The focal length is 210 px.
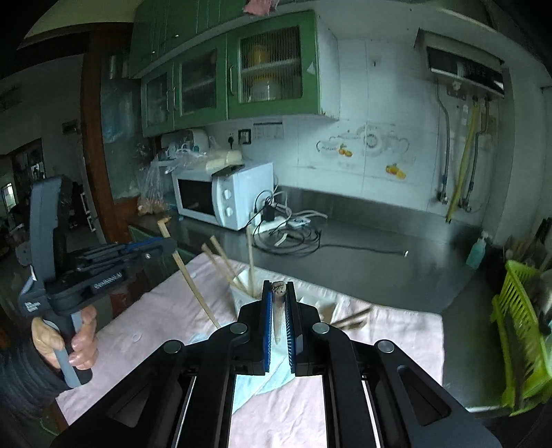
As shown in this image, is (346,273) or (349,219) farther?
(349,219)

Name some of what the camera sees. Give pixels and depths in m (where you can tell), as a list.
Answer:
- soap bottle (476, 253)
- white microwave (224, 196): 0.840 m
- white holder (242, 293): 0.366 m
- green dish rack (518, 338)
- pink cloth (138, 331): 0.414 m

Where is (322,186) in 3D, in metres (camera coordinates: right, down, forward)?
(0.230, -0.237, 1.014)

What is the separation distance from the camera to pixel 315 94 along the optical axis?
0.550 metres

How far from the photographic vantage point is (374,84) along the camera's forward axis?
66.7cm

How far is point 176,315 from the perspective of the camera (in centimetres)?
47.6

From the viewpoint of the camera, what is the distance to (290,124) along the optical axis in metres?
0.940

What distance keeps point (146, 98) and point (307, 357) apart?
4.711 ft

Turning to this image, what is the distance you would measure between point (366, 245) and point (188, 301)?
0.669 m

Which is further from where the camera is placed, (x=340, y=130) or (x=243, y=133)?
(x=243, y=133)

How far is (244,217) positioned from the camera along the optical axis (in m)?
0.902

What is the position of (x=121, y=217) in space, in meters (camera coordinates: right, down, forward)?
(-0.972, -0.106, 1.088)

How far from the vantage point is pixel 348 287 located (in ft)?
1.935

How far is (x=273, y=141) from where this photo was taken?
1.025m

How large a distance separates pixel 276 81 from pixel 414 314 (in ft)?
3.085

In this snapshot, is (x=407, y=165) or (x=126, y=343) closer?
(x=126, y=343)

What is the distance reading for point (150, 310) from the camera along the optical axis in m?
0.481

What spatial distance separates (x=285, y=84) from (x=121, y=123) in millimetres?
1063
